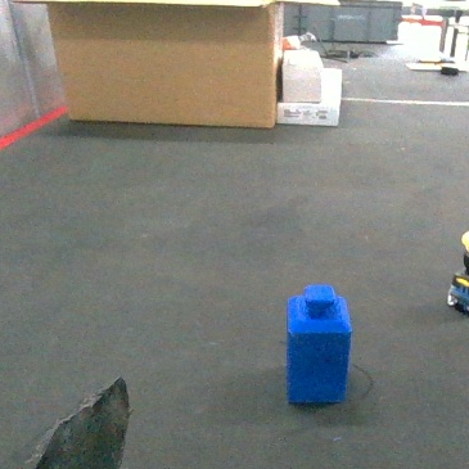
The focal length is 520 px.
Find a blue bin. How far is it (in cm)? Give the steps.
Position in the image: (318, 312)
Endpoints: (319, 285), (319, 402)
Size in the image = 402 - 285 = 117 px
Physical size ≈ 9.2 cm
Depth = focal length · physical size / size in the image = 520 · 9.2 / 117 = 40.9 cm
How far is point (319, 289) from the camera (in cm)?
38.0
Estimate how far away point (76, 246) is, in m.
0.631
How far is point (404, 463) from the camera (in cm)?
35.8
